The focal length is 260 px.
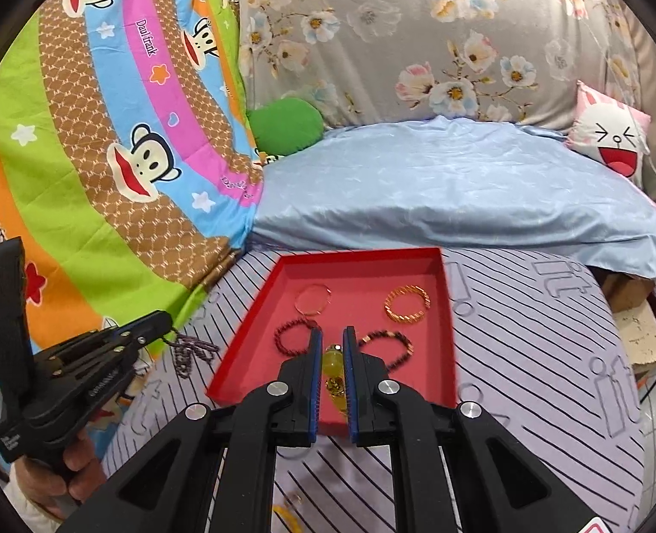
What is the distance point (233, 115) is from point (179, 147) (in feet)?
0.928

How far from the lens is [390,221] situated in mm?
490

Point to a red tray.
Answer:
[447, 326]

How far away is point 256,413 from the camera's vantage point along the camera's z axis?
6.3 centimetres

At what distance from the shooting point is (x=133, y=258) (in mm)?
411

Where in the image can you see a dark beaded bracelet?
(191, 352)

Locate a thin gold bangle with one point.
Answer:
(313, 299)

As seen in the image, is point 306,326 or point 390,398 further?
point 306,326

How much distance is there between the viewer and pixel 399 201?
0.489m

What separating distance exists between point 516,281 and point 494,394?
0.176 meters

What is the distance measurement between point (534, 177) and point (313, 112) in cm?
94.7

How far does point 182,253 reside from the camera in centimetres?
49.3

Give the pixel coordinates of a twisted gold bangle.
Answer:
(408, 303)

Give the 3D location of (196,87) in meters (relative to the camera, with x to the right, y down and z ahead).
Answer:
(-0.400, -0.540, 0.594)

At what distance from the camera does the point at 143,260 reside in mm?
430

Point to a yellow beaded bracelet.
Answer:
[335,369]

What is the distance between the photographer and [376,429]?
0.062m

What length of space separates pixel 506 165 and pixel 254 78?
1.050m

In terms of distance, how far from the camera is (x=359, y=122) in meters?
1.094

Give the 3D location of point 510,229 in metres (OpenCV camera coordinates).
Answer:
(0.337, -0.071, 0.405)

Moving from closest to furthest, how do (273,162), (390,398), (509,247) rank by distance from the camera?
(390,398), (509,247), (273,162)

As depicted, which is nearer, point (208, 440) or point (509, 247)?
point (208, 440)
